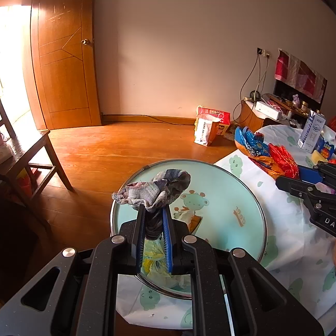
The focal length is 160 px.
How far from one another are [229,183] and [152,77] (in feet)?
4.988

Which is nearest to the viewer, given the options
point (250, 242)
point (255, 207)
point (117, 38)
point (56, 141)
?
point (250, 242)

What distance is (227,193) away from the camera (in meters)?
0.280

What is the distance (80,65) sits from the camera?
3.804 feet

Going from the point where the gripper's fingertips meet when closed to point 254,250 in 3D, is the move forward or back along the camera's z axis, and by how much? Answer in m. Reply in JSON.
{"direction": "forward", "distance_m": 0.045}

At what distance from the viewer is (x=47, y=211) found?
783mm

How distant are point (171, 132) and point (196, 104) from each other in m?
0.442

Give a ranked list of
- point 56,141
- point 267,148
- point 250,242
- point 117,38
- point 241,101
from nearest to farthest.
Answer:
point 267,148, point 250,242, point 117,38, point 56,141, point 241,101

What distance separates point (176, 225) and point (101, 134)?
160.5 cm

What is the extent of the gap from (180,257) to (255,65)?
1912 millimetres

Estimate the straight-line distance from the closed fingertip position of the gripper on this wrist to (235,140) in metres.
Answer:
0.129

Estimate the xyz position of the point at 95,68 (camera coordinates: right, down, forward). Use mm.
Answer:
(-697, -1001, 1245)

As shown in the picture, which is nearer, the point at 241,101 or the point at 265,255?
the point at 265,255

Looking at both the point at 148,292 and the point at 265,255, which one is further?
the point at 148,292

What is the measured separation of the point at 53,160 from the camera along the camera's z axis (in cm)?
77.0

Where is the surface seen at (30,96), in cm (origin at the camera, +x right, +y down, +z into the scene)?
(-165.9, -89.8, 125.6)

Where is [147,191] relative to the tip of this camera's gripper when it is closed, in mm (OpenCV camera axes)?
(-5, -17, 1)

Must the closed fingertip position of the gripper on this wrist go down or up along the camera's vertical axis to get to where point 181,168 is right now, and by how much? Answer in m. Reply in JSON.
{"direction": "up", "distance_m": 0.036}

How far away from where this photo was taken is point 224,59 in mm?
1276

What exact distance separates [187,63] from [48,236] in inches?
71.42

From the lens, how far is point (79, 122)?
62.11 inches

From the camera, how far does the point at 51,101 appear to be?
1353 millimetres

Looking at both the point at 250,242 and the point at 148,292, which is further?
the point at 148,292

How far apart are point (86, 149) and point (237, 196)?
136.7cm

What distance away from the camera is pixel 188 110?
5.513 feet

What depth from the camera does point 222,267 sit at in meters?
0.064

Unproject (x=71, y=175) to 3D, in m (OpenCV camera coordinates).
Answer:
(-0.731, 0.055, 1.051)
